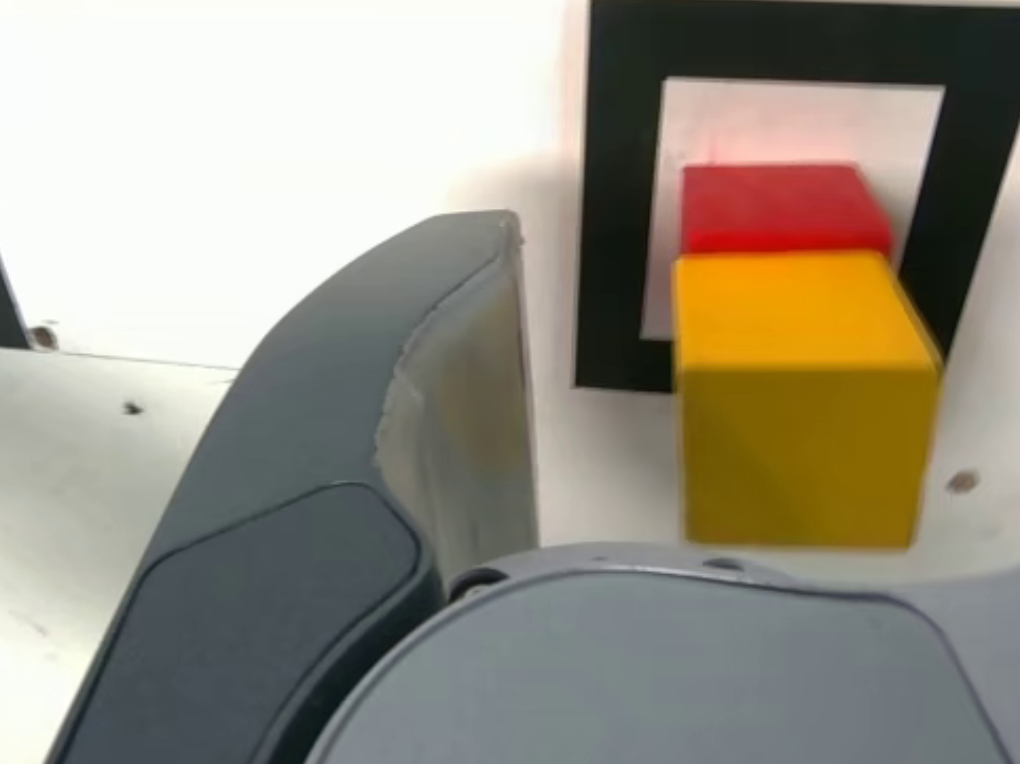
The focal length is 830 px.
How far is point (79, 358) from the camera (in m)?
0.26
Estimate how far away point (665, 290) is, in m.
0.22
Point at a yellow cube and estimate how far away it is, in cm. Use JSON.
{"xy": [805, 352], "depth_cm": 13.5}
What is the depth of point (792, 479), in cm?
14.1
